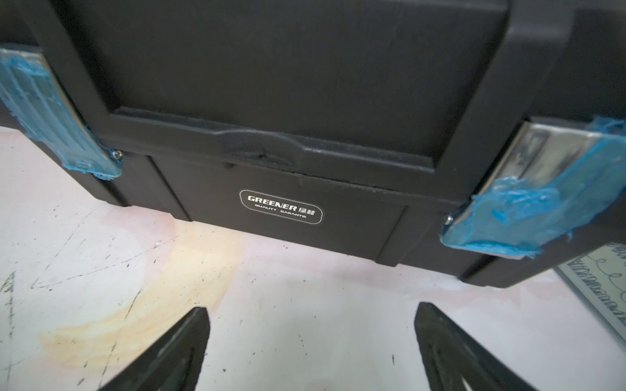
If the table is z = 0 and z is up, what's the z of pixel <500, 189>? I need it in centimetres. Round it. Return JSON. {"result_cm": 11}
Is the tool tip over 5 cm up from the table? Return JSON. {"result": true}
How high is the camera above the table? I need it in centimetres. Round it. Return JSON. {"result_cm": 17}
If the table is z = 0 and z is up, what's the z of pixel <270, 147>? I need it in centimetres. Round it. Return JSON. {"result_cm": 11}
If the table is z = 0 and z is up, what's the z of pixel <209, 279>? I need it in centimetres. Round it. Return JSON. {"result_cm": 0}
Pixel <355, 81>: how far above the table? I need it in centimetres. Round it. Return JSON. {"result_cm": 14}
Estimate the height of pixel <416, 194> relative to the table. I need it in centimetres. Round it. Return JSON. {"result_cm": 10}
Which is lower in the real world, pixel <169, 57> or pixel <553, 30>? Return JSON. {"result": "pixel <169, 57>"}
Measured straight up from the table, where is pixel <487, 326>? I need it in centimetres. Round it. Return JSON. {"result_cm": 0}
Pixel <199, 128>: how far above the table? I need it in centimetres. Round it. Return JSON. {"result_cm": 11}
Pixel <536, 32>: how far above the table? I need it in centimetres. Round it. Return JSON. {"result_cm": 16}
